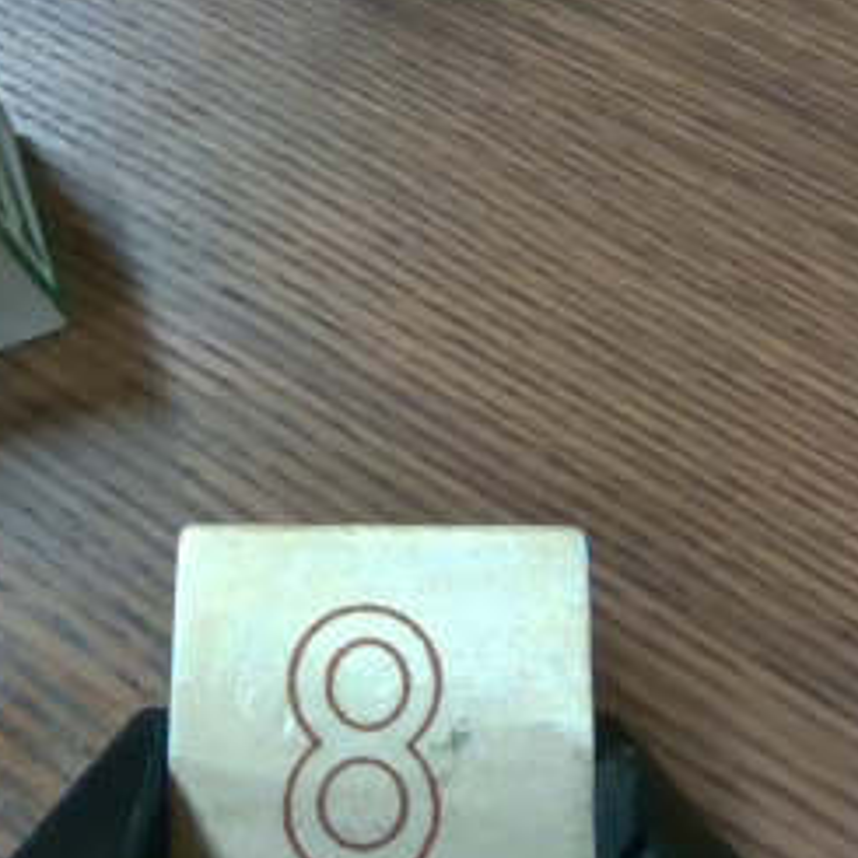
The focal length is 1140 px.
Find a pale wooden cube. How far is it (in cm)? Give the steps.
Position in the image: (383, 646)
Opposite edges: (169, 740), (589, 744)
Span in pixels = √((589 − 169)² + (744 − 740)²) = 420 px
Real span ≈ 3.0 cm
Depth = focal length × real span ÷ span in pixels = 1140 × 3.0 ÷ 420 = 8.1 cm
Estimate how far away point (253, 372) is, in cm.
13.3
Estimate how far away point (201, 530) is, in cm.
8.4
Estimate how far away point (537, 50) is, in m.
0.145
